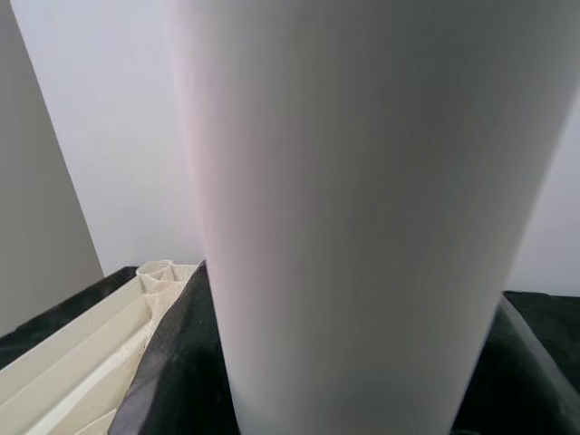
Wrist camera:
[INFO] lens-to-pixel (134, 264) distance: 65.4 centimeters
[INFO] lens-to-pixel (424, 291) distance: 5.2 centimeters
[INFO] lens-to-pixel (524, 81) distance: 4.1 centimeters
[INFO] lens-to-pixel (451, 226) distance: 4.8 centimeters
[INFO] lens-to-pixel (524, 73) distance: 4.1 centimeters
[INFO] lens-to-pixel (133, 314) distance: 49.2 centimeters
